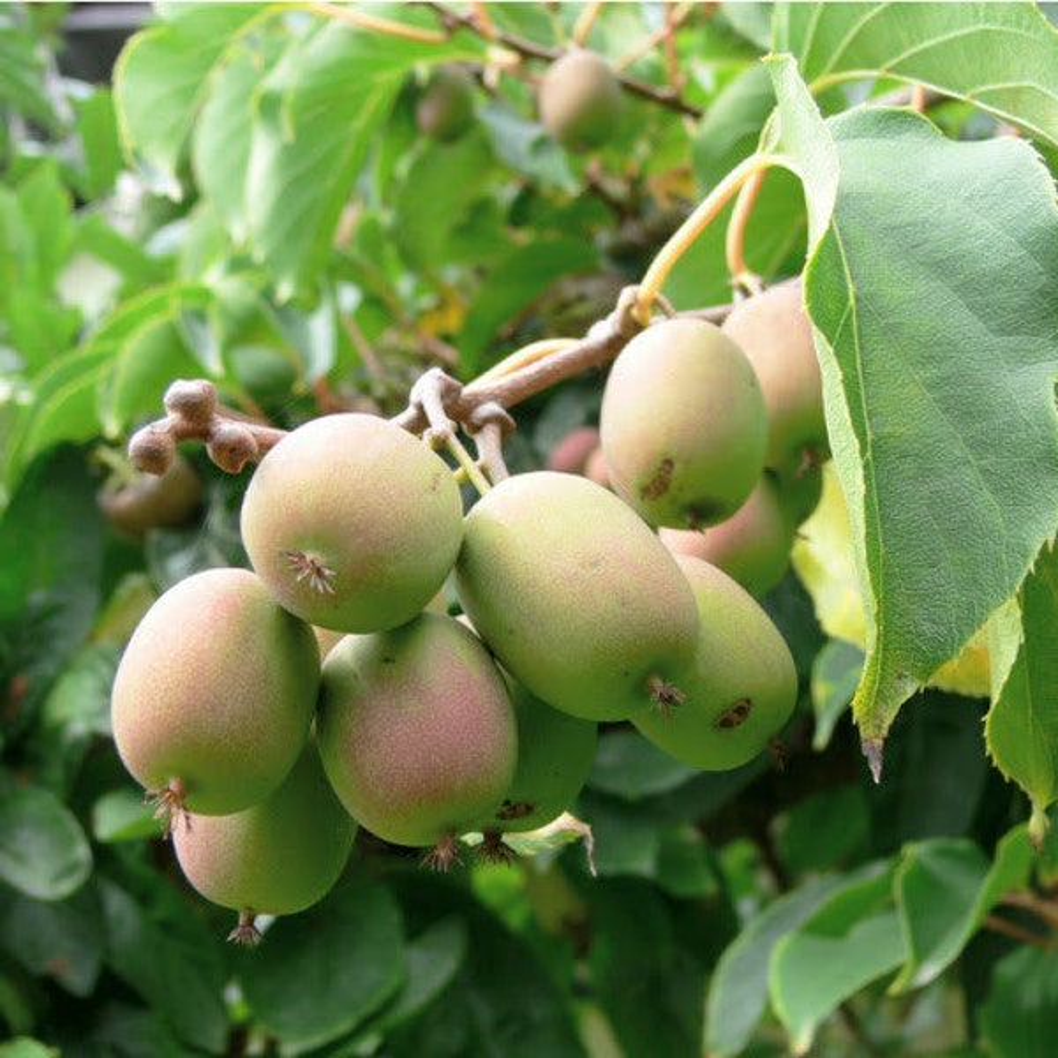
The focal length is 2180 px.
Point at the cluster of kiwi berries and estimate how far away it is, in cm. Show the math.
Position in the image: (429, 681)
Endpoints: (138, 776), (820, 443)
Size in the image = sqrt((820 - 138)^2 + (776 - 443)^2) = 759 px
Physical size ≈ 8.8 cm
Distance = focal length * physical size / size in the image = 2180 * 8.8 / 759 = 25.3 cm
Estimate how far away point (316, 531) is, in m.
0.246
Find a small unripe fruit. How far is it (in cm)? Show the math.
Position in the image: (417, 730)
Endpoints: (402, 626), (439, 864)
Size in the image = sqrt((439 - 402)^2 + (864 - 626)^2) = 241 px
Physical size ≈ 2.8 cm
Distance = focal length * physical size / size in the image = 2180 * 2.8 / 241 = 25.3 cm
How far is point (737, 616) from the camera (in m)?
0.270
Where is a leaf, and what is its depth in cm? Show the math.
Position in the image: (320, 140)
Endpoints: (263, 260), (372, 34)
Size in the image = sqrt((372 - 263)^2 + (260 - 34)^2) = 251 px
Physical size ≈ 5.2 cm
Distance = focal length * physical size / size in the image = 2180 * 5.2 / 251 = 45.2 cm
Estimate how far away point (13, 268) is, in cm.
61.8
